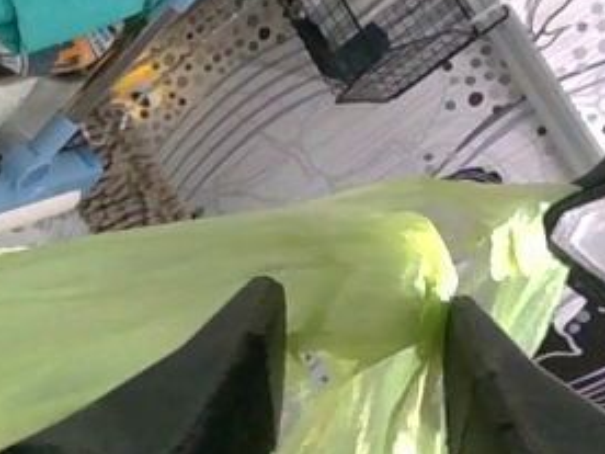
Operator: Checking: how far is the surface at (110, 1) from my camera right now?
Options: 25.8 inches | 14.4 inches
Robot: 25.8 inches
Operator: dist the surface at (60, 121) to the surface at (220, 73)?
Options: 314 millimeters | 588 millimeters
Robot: 314 millimeters
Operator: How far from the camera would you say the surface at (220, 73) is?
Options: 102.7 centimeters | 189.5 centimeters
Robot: 102.7 centimeters
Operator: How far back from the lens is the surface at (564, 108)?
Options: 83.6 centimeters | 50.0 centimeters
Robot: 83.6 centimeters
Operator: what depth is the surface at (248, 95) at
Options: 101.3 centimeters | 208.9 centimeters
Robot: 101.3 centimeters
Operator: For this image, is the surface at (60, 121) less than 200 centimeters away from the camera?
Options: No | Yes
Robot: Yes
